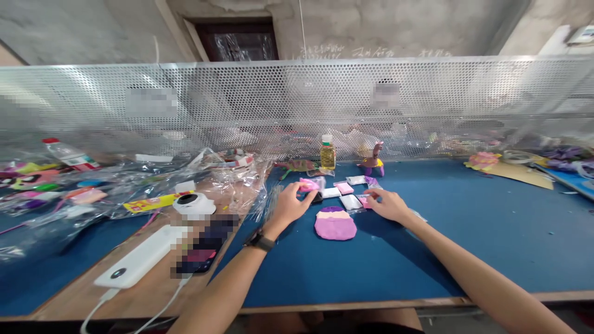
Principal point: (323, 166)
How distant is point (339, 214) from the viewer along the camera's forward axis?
438mm

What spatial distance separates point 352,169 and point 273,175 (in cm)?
35.0

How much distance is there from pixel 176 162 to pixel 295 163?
578 millimetres

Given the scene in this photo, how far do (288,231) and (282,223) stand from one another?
0.235ft

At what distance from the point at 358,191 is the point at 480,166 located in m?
0.60

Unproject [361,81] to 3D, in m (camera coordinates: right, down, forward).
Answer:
(0.253, -0.748, 1.003)

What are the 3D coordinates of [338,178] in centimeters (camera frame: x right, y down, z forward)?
(6.0, 6.6, 60.1)

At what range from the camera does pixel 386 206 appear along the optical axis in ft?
1.22

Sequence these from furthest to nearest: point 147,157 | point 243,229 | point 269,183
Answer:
point 147,157 → point 269,183 → point 243,229

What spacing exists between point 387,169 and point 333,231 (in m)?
0.45

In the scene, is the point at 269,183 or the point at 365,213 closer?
the point at 365,213

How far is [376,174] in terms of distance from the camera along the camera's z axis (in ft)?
2.04

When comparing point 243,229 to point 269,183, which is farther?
point 269,183

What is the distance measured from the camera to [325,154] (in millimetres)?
625

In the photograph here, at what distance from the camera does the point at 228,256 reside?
0.35 meters

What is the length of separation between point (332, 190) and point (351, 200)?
0.247 ft

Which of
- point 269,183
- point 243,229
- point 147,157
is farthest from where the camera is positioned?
point 147,157

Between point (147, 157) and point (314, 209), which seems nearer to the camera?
point (314, 209)

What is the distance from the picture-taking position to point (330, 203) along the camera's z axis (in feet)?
1.57

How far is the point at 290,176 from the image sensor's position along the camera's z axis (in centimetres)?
63.6

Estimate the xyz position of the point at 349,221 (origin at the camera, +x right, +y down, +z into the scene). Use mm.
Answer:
(71, 201, 411)

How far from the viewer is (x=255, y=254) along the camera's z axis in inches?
11.52

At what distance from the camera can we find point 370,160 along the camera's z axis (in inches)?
23.58
